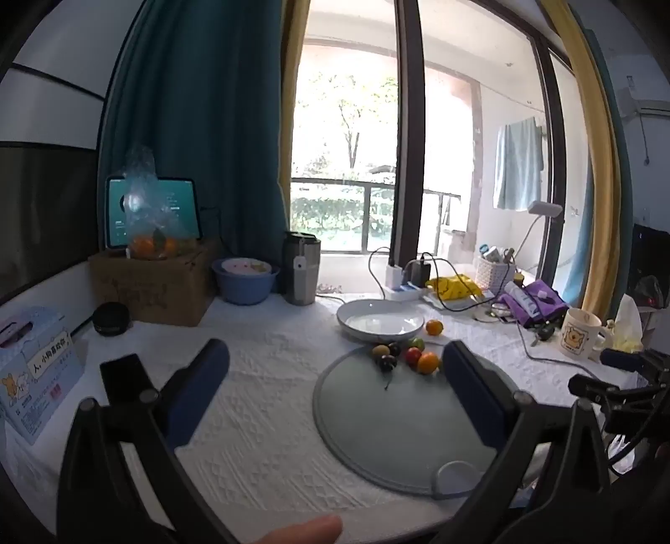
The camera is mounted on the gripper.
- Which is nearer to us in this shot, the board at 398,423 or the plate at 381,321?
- the board
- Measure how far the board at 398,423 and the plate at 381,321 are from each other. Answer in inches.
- 11.0 in
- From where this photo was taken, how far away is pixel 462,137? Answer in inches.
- 75.8 in
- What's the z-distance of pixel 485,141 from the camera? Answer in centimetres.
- 187.5 cm
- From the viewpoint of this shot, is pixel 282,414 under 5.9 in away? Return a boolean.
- false
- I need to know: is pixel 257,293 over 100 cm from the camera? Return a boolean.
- false
